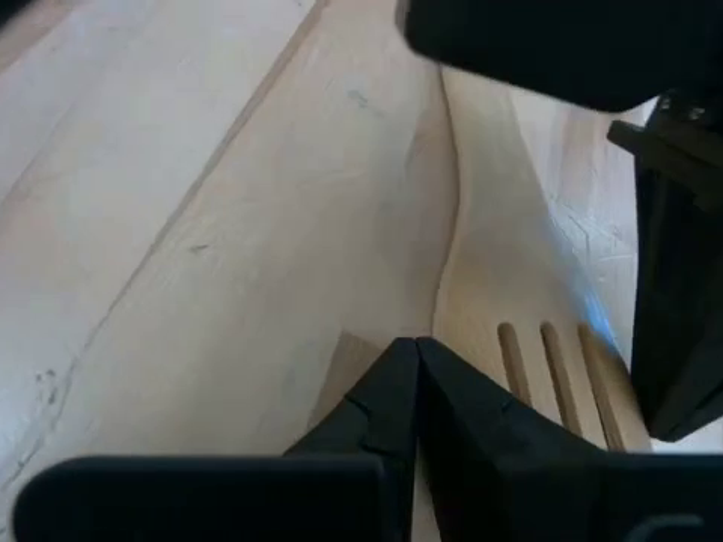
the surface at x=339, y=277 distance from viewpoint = 11 centimeters.
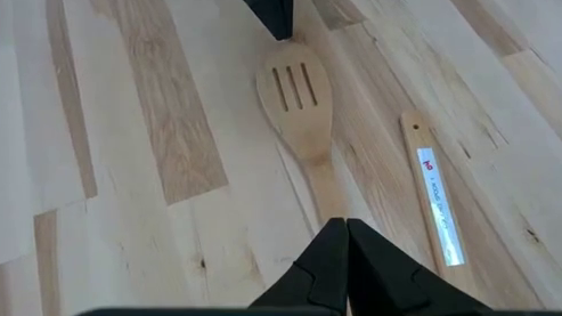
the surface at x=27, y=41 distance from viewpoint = 35 centimeters.
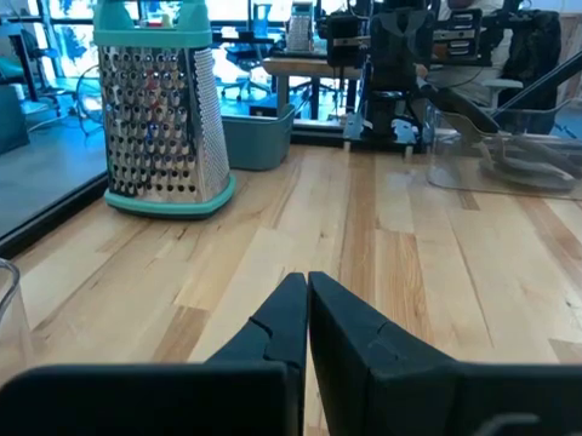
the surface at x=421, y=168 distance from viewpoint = 63 centimeters.
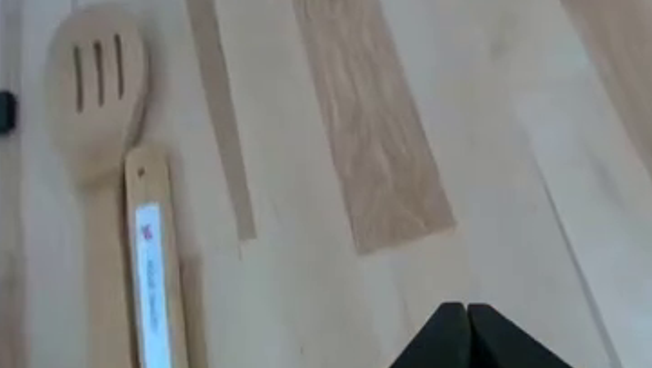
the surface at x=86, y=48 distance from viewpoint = 36 centimeters.
